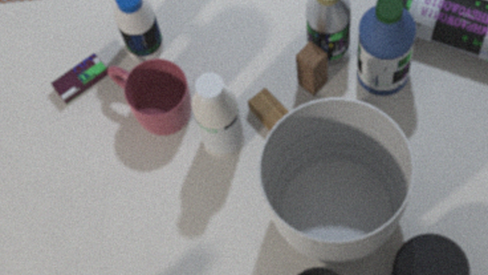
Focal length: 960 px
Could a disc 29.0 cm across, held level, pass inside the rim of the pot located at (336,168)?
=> No
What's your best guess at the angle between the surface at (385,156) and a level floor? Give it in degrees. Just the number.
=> 82
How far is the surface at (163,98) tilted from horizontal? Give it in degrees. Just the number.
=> 0
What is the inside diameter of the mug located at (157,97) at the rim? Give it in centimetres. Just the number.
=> 7.2
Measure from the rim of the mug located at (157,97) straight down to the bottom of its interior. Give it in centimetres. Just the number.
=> 5.9
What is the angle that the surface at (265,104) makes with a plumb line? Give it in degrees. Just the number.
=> 90
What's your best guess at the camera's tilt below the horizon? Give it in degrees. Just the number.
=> 65
